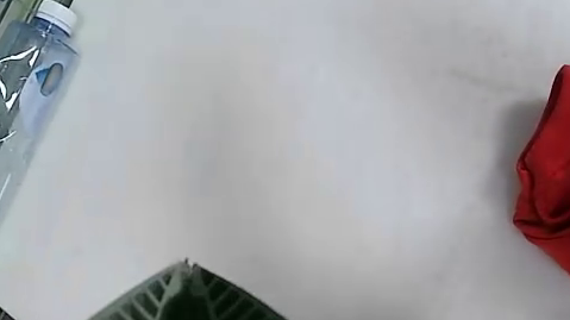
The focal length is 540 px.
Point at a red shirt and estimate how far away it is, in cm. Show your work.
Position in the image: (567, 180)
Endpoints: (557, 74), (557, 262)
Size in pixels = 262 - 74 = 188 px
Actual size ~ 8.8 cm
Distance = focal length * actual size / size in pixels = 540 * 8.8 / 188 = 25.3 cm
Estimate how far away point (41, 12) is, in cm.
44.8
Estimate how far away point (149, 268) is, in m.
0.375
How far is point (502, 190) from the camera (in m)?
0.281
